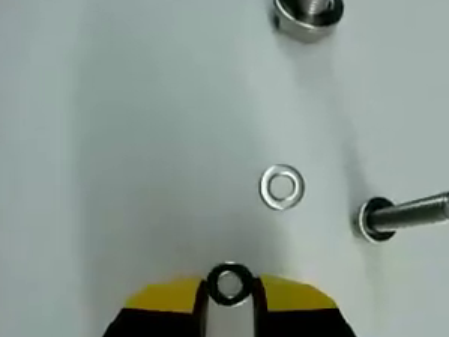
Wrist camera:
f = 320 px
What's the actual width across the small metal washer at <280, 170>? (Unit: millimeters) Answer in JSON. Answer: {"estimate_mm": 19}
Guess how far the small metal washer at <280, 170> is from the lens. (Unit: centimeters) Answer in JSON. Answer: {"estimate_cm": 13.4}
